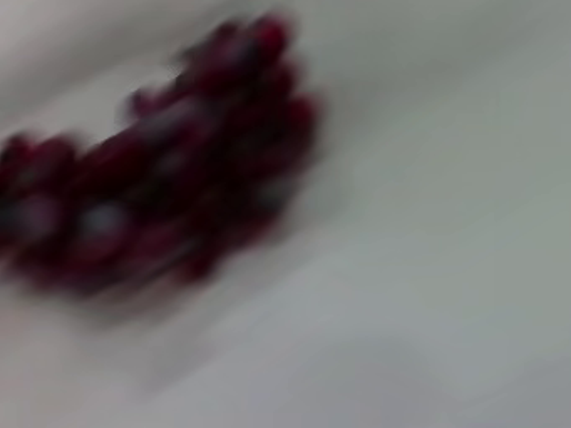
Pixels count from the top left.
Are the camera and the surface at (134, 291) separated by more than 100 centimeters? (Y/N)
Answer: N
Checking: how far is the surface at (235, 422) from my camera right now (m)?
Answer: ~0.394 meters
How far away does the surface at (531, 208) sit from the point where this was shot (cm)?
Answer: ~43.4 centimeters
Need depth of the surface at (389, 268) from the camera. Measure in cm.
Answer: ~42.6 centimeters
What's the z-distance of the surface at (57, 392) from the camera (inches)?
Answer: ~16.4 inches
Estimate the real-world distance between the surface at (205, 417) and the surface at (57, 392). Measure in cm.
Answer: ~6.3 centimeters
